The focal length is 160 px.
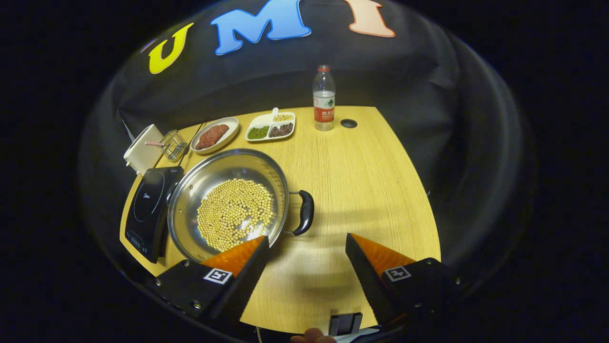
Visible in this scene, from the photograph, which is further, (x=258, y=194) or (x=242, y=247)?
(x=258, y=194)

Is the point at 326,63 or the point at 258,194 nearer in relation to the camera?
the point at 258,194

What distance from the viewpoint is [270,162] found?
10.66 inches

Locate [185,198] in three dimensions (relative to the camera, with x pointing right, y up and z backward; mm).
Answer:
(-269, -59, -260)

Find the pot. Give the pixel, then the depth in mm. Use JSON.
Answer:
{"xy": [229, 203], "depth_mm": 289}

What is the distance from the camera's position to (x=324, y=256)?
213mm

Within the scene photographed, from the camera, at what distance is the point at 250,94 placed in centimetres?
46.8

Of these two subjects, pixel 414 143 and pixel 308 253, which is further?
pixel 414 143

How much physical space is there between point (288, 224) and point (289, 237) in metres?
0.028

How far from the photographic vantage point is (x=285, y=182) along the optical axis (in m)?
0.235

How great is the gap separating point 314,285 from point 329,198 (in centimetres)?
18.2

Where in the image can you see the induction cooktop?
[147, 209]

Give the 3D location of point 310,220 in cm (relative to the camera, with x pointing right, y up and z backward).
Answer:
(0.7, -7.2, -20.4)

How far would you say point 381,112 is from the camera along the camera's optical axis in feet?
1.652

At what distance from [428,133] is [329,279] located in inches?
26.68

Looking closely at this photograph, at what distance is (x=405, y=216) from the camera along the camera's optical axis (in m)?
0.238

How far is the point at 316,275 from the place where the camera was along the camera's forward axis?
19.1cm

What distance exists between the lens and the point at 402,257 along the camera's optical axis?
81mm

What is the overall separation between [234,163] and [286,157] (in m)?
0.124
